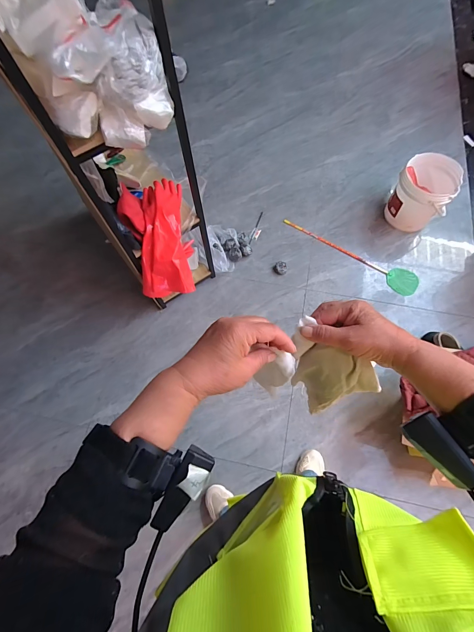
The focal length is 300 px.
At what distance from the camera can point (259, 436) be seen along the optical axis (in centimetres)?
117.5

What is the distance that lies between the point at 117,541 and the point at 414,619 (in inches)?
7.75

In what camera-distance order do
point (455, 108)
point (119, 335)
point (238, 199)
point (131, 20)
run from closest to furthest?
point (131, 20)
point (119, 335)
point (238, 199)
point (455, 108)

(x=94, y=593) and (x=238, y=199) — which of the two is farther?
(x=238, y=199)

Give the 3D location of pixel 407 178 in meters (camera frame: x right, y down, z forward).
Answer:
(0.760, -0.614, 1.327)

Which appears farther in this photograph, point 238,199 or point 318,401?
point 238,199

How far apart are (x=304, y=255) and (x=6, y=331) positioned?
1.512 meters

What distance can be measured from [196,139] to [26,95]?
4.605 ft

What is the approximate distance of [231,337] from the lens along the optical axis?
0.929ft

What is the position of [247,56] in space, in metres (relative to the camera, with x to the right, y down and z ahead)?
(0.073, -1.732, 1.980)

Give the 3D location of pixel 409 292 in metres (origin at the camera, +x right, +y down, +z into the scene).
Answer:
(0.803, -0.111, 1.380)

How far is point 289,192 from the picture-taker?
161.5 cm

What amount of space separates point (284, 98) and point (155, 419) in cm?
216.5

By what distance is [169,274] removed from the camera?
3.375ft

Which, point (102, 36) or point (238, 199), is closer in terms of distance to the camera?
point (102, 36)

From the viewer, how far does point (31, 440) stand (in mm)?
1215

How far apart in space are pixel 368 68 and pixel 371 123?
1.548ft

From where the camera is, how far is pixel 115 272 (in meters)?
1.531

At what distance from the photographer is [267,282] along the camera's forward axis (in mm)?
1426

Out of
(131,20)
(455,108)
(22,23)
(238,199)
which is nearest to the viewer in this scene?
(22,23)

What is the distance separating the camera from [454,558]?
182 mm

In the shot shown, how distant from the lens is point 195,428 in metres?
1.190

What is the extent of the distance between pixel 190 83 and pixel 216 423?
2.048 meters
